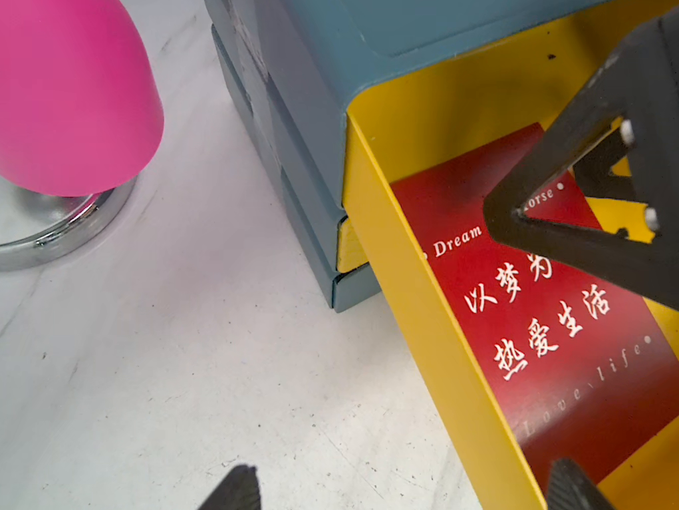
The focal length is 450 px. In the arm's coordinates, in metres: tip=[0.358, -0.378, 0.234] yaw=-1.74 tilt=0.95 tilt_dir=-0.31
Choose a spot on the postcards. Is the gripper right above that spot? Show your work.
Postcards: at (562, 321)
Where the gripper would land: (328, 469)
Gap right in the image ≈ 0.086 m
Gap up in the image ≈ 0.052 m
Image right, in the arm's axes = (cos(yaw), sin(yaw)) = (cos(-1.74), sin(-1.74)) = (-0.168, -0.986)
Image up, in the arm's axes = (-sin(yaw), cos(yaw)) = (0.986, -0.168)
Move = gap right * image right + gap up * image up = 0.086 * (-0.168, -0.986) + 0.052 * (0.986, -0.168) = (0.037, -0.094) m
Target = tip + move = (0.358, -0.378) + (0.037, -0.094) = (0.395, -0.472) m
Length of the move = sqrt(0.037^2 + (-0.094)^2) = 0.101 m
Lined up (within 0.02 m)? 0.101 >= 0.02, so no
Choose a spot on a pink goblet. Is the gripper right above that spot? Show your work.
Pink goblet: at (24, 52)
Where the gripper would land: (328, 469)
Gap right in the image ≈ -0.122 m
Gap up in the image ≈ 0.121 m
Image right, in the arm's axes = (cos(yaw), sin(yaw)) = (cos(-1.74), sin(-1.74)) = (-0.168, -0.986)
Image up, in the arm's axes = (-sin(yaw), cos(yaw)) = (0.986, -0.168)
Move = gap right * image right + gap up * image up = -0.122 * (-0.168, -0.986) + 0.121 * (0.986, -0.168) = (0.140, 0.100) m
Target = tip + move = (0.358, -0.378) + (0.140, 0.100) = (0.498, -0.278) m
Length of the move = sqrt(0.140^2 + 0.100^2) = 0.172 m
Lined up (within 0.02 m)? 0.172 >= 0.02, so no
